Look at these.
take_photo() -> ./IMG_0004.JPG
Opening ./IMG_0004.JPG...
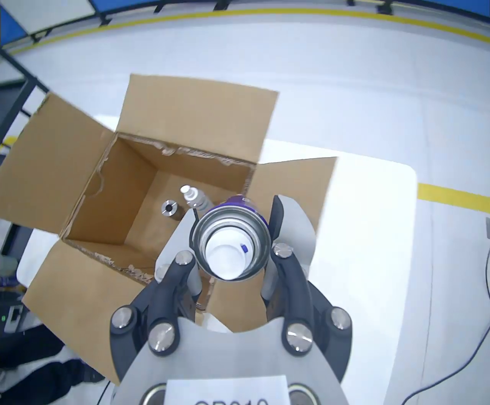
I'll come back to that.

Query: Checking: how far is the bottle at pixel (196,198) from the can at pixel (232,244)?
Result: 29.6 cm.
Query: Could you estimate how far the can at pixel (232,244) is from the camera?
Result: 8.5 cm.
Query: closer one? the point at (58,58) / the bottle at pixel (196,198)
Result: The bottle at pixel (196,198).
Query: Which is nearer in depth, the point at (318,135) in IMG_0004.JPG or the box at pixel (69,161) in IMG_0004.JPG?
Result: The box at pixel (69,161) in IMG_0004.JPG.
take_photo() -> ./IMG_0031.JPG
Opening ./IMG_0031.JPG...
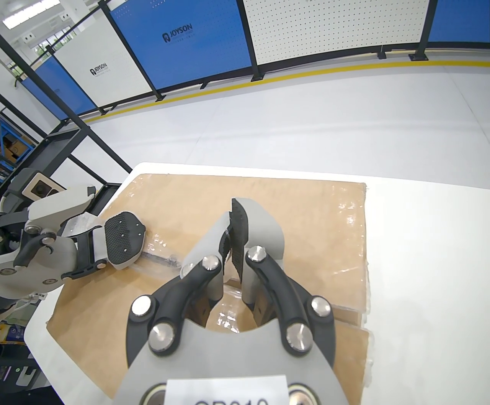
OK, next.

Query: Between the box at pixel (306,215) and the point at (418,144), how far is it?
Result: 134.4 cm.
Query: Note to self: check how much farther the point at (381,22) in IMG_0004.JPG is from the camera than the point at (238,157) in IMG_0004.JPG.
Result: 112.4 cm.
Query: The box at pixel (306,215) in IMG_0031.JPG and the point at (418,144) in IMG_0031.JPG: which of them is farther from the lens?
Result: The point at (418,144) in IMG_0031.JPG.
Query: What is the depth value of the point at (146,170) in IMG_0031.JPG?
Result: 59.8 cm.
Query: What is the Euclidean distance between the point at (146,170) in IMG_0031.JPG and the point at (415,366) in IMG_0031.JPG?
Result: 71.7 cm.
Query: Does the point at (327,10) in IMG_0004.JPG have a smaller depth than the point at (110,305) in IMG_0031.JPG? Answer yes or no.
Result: No.
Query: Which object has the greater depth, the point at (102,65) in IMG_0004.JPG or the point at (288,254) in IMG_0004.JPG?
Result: The point at (102,65) in IMG_0004.JPG.
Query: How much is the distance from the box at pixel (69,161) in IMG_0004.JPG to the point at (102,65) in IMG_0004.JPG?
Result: 201.0 cm.
